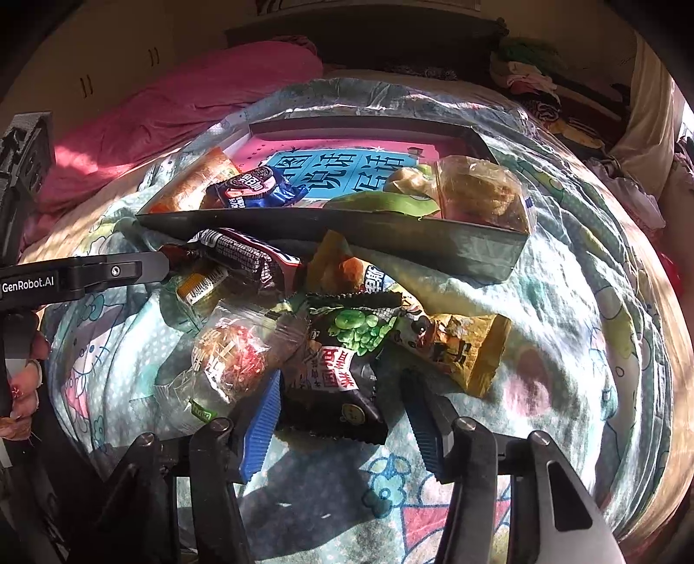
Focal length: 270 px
**What's the camera's distance to the point at [317, 287] in centimeters? Round it. Format: JSON**
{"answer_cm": 15}

**Given the point at [357, 473] and the point at [129, 291], return the one farther from the camera. Format: JSON**
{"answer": "point at [129, 291]"}

**Taking depth into account, what's the distance between the point at [317, 287] and the point at [507, 209] in centimeters? Round it. Format: JSON**
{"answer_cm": 12}

**What is the distance between the camera and the point at [211, 381] in centimeters? Round it. Format: JSON**
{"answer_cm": 10}

**Would you say the point at [421, 429] or the point at [404, 227] is farther from the camera? Format: JSON**
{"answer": "point at [404, 227]"}

**Calculate the distance from the point at [421, 429] to the point at [211, 381]. [centimeters] Round it. Format: JSON**
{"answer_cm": 9}

